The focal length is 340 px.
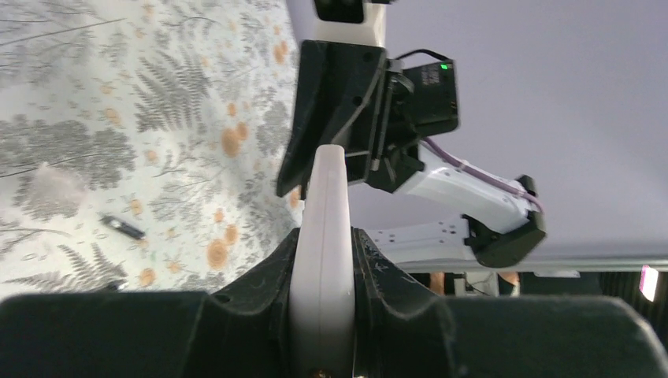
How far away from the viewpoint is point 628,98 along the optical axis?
0.692 metres

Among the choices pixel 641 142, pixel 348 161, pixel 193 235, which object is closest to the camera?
pixel 348 161

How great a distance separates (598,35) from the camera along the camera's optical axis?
661mm

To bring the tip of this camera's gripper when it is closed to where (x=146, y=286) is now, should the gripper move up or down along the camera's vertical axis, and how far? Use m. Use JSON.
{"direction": "down", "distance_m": 0.083}

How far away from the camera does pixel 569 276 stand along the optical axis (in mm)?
1013

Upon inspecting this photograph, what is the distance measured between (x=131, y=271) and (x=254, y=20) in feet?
1.629

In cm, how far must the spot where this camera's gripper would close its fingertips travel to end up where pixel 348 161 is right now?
12.6

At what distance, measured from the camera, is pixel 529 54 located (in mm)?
706

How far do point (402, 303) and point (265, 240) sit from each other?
0.541 m

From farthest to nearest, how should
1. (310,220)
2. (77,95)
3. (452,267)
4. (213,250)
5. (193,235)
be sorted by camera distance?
(452,267) > (213,250) > (193,235) > (77,95) > (310,220)

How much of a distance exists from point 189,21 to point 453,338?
0.543 metres

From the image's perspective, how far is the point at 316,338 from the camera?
0.253 feet

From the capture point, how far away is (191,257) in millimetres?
430

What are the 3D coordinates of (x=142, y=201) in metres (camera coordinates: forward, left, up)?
(0.370, 0.213, -0.010)

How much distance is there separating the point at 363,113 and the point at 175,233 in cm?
28.5

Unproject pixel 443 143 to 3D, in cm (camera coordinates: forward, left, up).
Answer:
(83.4, -26.5, 12.1)

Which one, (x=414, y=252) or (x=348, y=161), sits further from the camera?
(x=414, y=252)

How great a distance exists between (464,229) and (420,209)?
40.3 cm

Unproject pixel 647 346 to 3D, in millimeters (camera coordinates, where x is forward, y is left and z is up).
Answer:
(32, -30, -15)

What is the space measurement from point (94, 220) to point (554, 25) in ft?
2.755

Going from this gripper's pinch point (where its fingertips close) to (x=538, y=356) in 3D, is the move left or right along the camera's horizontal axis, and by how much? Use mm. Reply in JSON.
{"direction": "right", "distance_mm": 21}

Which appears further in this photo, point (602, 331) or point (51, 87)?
point (51, 87)

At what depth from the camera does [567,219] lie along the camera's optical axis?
83.5 cm

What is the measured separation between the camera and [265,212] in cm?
60.3

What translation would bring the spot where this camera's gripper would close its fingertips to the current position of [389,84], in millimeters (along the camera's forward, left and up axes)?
(117, -45, 104)

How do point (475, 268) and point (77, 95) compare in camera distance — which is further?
point (475, 268)

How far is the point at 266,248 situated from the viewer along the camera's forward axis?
23.58 inches
